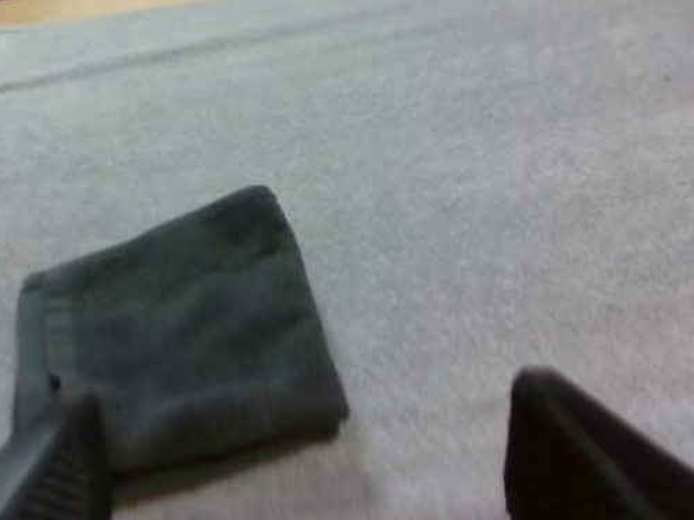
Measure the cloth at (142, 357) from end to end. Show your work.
Physical span ≈ 14.7 cm
Endpoints: (16, 397), (313, 304)
Span in pixels = √((313 - 16)² + (397 - 304)²) = 311 px
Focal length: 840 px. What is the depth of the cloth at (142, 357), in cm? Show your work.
Distance from the camera = focal length · physical span / span in pixels = 840 · 14.7 / 311 = 39.7 cm
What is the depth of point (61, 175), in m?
0.512
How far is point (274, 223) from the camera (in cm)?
45.3
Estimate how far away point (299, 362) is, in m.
0.394
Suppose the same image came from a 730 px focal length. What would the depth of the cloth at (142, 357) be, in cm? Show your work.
Distance from the camera = focal length · physical span / span in pixels = 730 · 14.7 / 311 = 34.5 cm
